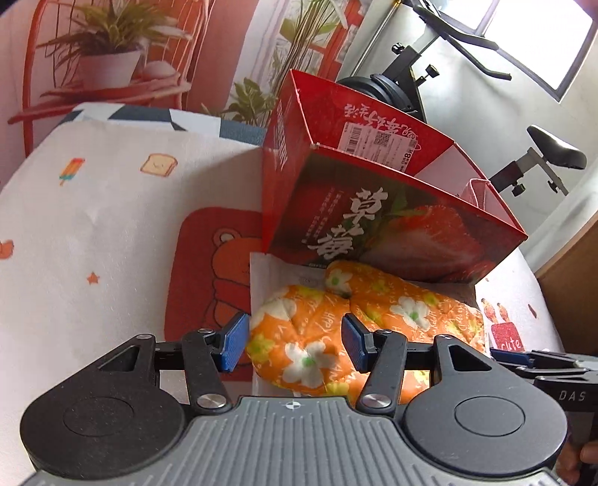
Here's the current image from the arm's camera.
Estimate the distance from the camera to point column 71, row 147. Give it in millimeters.
268 mm
Which is the more distant of point column 175, row 213 and point column 145, row 318?
point column 175, row 213
Could you estimate how far point column 394, row 150 is from the camera (millimeters)?
414 mm
How far back from the lens is point column 215, row 348 (millimeters)?
94 mm
